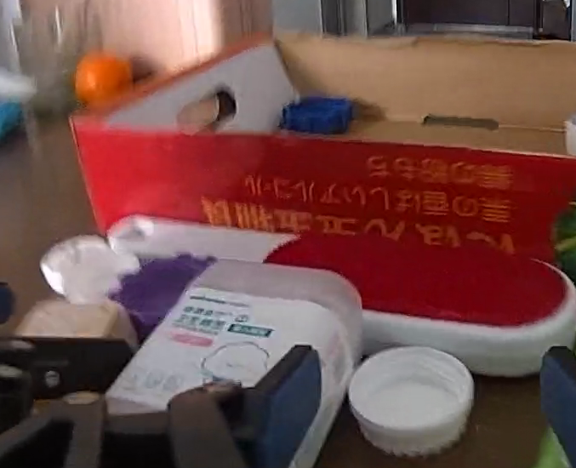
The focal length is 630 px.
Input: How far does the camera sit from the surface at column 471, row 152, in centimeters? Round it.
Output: 23 centimeters from the camera.
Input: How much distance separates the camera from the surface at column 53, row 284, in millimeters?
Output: Somewhere near 317 millimeters.
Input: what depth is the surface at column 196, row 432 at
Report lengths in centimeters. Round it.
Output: It's about 9 centimeters away.
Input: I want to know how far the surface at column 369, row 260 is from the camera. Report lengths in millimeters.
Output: Around 251 millimeters.
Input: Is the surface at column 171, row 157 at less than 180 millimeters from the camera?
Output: no
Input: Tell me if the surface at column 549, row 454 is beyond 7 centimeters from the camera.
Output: yes
